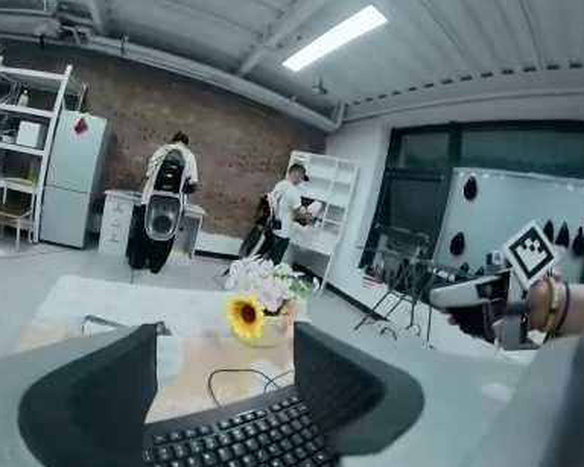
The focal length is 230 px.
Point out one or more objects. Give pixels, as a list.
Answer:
- keyboard (239,458)

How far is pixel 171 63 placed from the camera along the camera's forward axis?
6.833 ft

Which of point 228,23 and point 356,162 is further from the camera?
point 356,162

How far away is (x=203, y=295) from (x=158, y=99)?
2.973 meters

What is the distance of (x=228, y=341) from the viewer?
0.467m

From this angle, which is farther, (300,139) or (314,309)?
(300,139)

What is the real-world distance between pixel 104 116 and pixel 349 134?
3.604 m

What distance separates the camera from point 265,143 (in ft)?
11.076

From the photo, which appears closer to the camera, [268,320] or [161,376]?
[161,376]

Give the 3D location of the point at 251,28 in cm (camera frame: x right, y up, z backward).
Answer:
(-30.8, 220.0, -189.7)

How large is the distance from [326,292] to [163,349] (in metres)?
3.173

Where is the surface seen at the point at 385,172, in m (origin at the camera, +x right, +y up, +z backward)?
(1.382, 0.853, -3.295)

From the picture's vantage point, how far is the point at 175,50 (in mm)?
2341

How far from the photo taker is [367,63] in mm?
2275

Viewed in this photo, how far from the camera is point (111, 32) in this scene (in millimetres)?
1698

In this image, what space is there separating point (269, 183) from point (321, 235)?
3.741 feet

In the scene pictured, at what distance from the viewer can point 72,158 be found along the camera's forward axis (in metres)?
1.561

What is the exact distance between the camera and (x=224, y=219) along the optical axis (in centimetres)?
330.5
